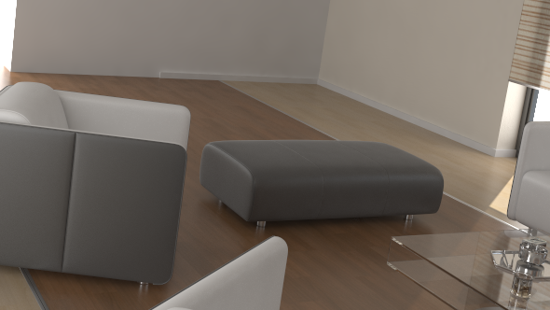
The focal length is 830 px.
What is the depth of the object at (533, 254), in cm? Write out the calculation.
Edge pixels: (518, 252), (547, 252)
Actual size ≈ 12.6 cm
Apparent size = 547 - 518 = 29 px
Distance = focal length * actual size / apparent size = 830 * 12.6 / 29 = 360.6 cm
